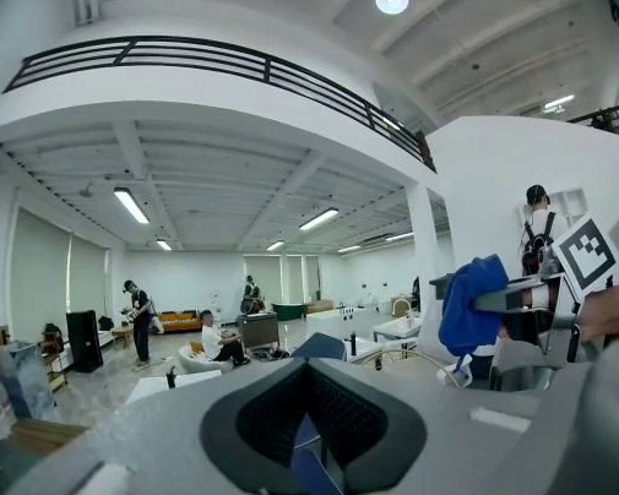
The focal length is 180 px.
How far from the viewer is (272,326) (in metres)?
3.629

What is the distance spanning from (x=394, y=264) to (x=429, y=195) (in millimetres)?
3314

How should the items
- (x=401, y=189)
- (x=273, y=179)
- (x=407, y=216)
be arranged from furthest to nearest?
(x=407, y=216), (x=401, y=189), (x=273, y=179)

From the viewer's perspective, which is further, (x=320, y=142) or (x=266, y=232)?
(x=266, y=232)

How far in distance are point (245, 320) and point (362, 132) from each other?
3.588 meters

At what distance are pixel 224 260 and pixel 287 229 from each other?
2143mm

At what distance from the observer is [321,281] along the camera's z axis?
222.74 inches

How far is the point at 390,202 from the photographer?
10.834ft

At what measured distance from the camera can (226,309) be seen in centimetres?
495.4

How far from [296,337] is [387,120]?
15.994 feet

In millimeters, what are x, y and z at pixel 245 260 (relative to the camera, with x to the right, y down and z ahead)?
(-1914, 368, 5354)

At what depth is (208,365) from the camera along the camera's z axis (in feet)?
6.869

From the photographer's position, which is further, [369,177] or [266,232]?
[266,232]

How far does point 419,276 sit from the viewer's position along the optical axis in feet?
7.387

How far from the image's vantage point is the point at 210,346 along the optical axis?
2436 millimetres

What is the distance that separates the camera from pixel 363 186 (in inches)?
117.32

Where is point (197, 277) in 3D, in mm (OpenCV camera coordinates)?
(-3222, 820, 4774)

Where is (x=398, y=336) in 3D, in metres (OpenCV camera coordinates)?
(0.956, 0.919, 1.713)

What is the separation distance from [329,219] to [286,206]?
5.102 feet

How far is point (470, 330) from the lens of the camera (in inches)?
7.19

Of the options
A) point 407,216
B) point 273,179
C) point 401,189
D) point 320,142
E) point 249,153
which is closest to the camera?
point 320,142

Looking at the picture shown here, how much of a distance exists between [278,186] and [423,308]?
8.785 feet

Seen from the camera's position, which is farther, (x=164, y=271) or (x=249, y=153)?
(x=164, y=271)
